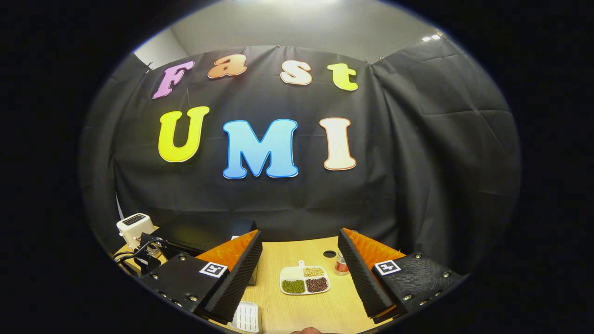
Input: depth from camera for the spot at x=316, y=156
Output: About 64.0 cm
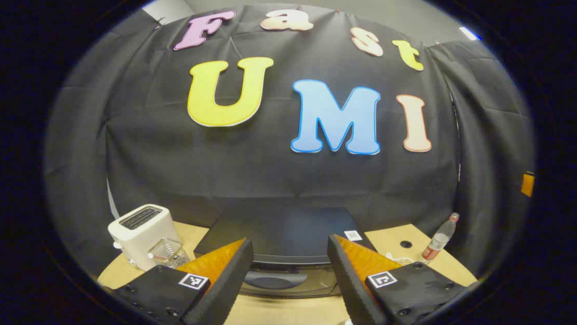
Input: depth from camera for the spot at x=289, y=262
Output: About 22.3 cm
